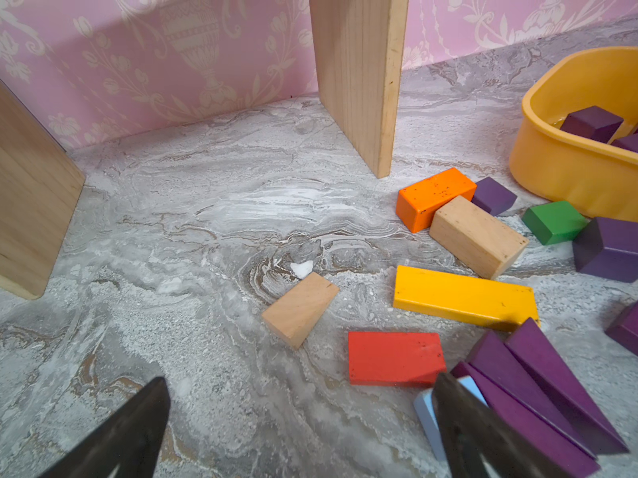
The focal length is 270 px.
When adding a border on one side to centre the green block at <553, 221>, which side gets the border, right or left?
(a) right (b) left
a
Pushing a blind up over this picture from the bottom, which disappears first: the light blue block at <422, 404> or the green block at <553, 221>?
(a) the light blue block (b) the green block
a
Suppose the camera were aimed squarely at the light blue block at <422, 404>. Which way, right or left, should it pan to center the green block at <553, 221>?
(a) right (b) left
a
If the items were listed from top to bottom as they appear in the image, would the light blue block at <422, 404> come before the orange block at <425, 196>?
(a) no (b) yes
a
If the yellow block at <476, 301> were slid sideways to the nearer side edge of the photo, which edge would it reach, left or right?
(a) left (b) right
b
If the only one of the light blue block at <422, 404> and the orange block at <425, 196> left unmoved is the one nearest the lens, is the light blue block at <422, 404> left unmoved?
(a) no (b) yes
b
